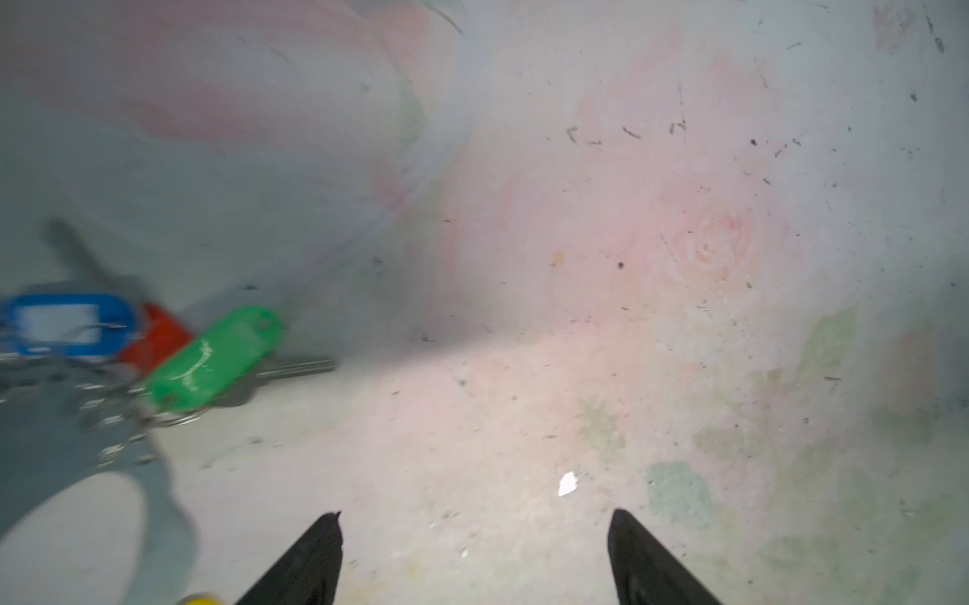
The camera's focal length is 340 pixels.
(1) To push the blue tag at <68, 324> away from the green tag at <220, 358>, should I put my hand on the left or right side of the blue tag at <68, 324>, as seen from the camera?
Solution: right
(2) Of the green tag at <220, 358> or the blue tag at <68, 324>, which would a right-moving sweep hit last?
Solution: the green tag
